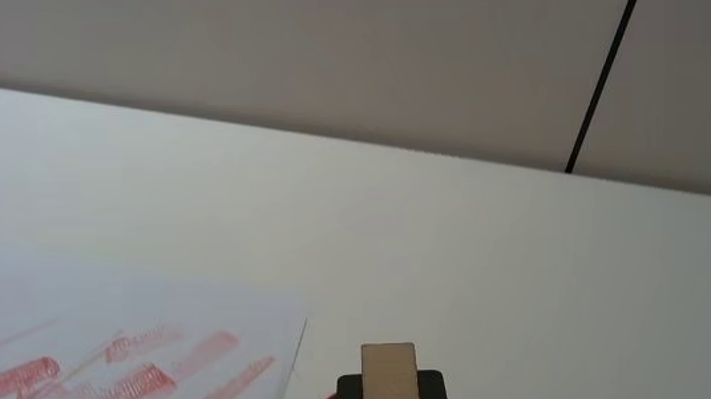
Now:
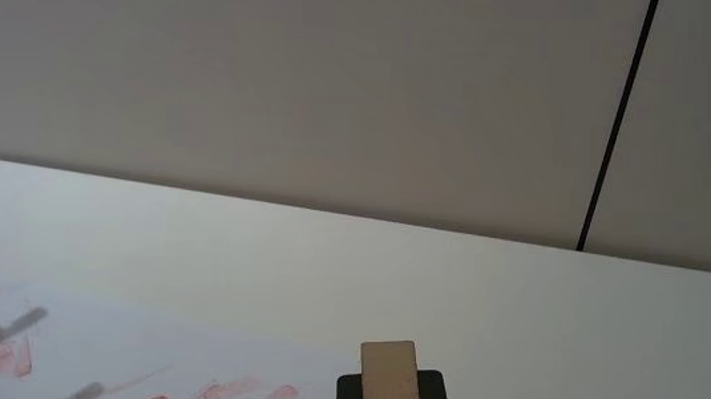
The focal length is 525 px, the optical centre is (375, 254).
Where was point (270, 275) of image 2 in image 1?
[193, 202]
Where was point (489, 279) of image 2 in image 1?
[465, 203]
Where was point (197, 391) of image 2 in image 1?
[98, 347]
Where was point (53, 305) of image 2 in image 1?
out of view
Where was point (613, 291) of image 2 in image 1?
[606, 214]
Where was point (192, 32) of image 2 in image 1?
out of view
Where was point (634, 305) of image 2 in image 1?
[630, 227]
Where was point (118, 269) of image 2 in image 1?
out of view
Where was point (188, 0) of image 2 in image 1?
out of view
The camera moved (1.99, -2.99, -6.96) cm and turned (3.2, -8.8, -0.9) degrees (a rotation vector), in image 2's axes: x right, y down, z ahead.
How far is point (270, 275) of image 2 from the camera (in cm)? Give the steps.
In image 1: (193, 202)
Lens distortion: small
Corrected for the turn = (193, 202) rotated by (-3.2, 8.8, 0.9) degrees = (281, 231)
Disparity in y = 231 - 275 = -44 px
Pixels from centre = 231 - 254 = -23 px
Depth = (focal length * move down - pixels from centre * move ahead) / disparity = (525 * (-2.99) - (-23) * (-6.96)) / (-44) = (-1569.75 - 160.08) / (-44) = -1729.83 / (-44) = 39.3 cm
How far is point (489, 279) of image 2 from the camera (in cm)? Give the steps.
In image 1: (465, 203)
Lens distortion: small
Corrected for the turn = (465, 203) rotated by (-3.2, 8.8, 0.9) degrees = (551, 233)
Disparity in x = 551 - 489 = 62 px
Pixels from centre = 551 - 375 = 176 px
Depth = (focal length * move right - pixels from centre * move ahead) / disparity = (525 * 1.99 - 176 * (-6.96)) / 62 = (1044.75 - (-1224.96)) / 62 = 2269.71 / 62 = 36.6 cm
